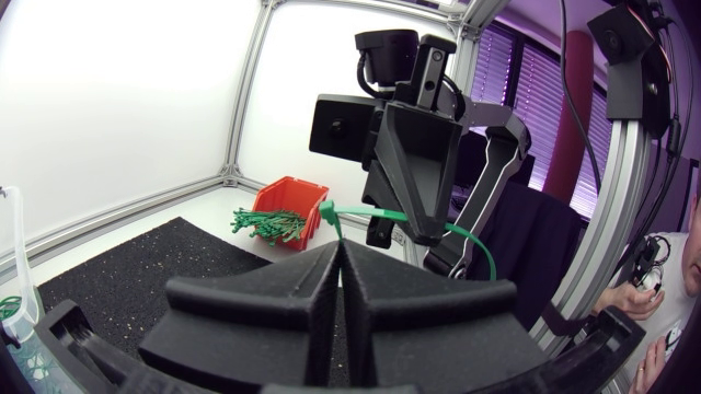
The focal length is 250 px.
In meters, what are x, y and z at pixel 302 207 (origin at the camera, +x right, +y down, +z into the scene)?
(-0.114, 0.088, 0.748)

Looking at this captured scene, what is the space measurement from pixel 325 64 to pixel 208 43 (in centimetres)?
39.7

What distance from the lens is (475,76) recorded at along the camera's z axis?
212.2cm

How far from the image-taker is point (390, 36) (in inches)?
8.04

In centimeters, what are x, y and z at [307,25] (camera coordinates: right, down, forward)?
(-11.8, -54.6, 76.2)

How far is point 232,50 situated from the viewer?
71.7 cm

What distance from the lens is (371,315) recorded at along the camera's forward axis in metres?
0.037

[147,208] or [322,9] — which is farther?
[322,9]

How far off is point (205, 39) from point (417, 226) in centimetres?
78.3

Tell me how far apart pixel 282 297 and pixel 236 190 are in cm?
90.3

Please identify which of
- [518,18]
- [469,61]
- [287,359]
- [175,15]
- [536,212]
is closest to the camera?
[287,359]

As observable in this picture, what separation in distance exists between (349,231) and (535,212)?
28.15 inches

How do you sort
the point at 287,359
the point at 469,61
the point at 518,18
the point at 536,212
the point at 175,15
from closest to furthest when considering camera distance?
the point at 287,359 → the point at 175,15 → the point at 469,61 → the point at 536,212 → the point at 518,18

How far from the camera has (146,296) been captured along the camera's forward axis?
0.278 metres

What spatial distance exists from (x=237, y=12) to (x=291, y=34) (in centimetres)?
22.0

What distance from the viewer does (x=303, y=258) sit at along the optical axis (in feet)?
0.250

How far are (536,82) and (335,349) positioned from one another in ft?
10.177

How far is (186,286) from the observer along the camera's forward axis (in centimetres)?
3.9

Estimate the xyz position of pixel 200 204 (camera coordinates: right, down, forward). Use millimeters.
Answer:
(-430, 79, 679)

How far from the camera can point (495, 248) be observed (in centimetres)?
81.6

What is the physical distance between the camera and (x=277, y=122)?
2.801 ft

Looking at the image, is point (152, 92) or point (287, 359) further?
point (152, 92)

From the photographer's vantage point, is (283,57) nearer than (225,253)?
No
